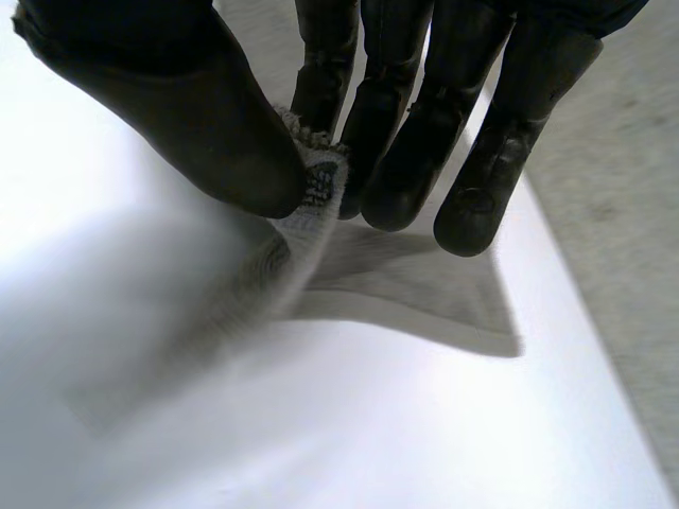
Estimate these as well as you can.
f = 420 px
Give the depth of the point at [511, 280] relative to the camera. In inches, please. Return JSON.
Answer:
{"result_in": 17.9}
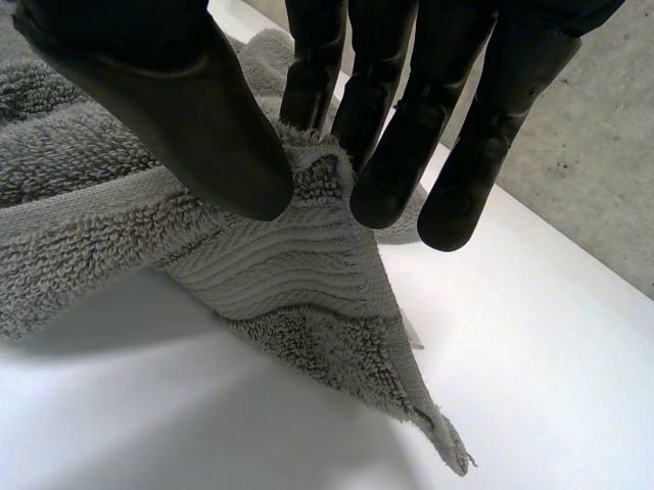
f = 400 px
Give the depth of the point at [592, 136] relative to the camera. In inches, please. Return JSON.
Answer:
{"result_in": 21.7}
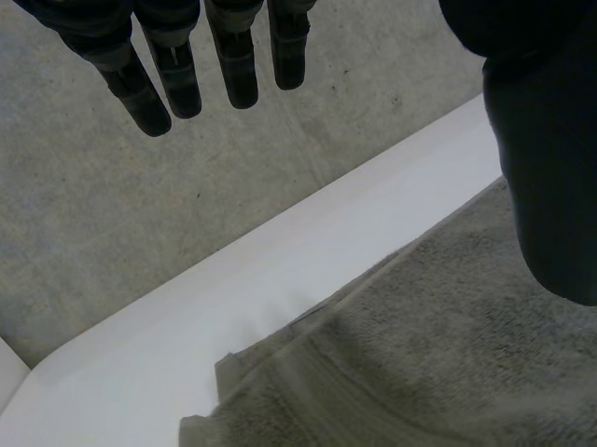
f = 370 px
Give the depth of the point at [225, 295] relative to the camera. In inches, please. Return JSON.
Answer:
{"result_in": 16.7}
